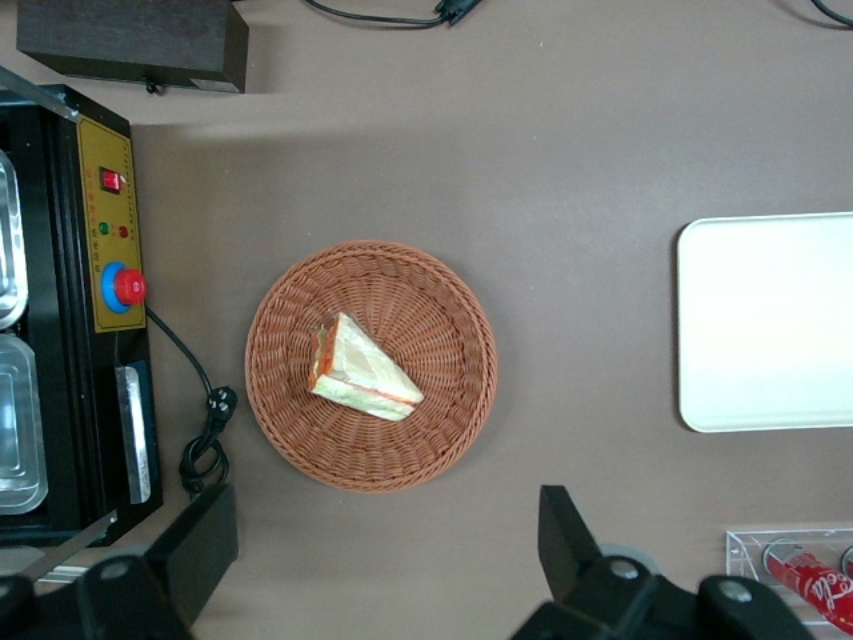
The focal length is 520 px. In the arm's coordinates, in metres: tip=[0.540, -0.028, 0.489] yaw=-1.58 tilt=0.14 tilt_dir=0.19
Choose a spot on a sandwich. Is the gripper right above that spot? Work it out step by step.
Sandwich: at (359, 371)
Going straight down, the gripper lands at: (428, 357)
Offset right in the image ~ -0.071 m
Offset up in the image ~ -0.006 m
Image right, in the arm's axes = (cos(yaw), sin(yaw)) = (cos(-1.58), sin(-1.58)) = (-0.009, -1.000)
Image up, in the arm's axes = (-sin(yaw), cos(yaw)) = (1.000, -0.009)
Move = offset right * image right + offset up * image up = -0.071 * (-0.009, -1.000) + (-0.006) * (1.000, -0.009) = (-0.005, 0.071) m
New position = tip + move = (0.540, -0.028) + (-0.005, 0.071) = (0.535, 0.043) m
Distance to move = sqrt((-0.005)**2 + 0.071**2) = 0.071 m
Lined up (within 0.02 m)? 0.071 >= 0.02, so no
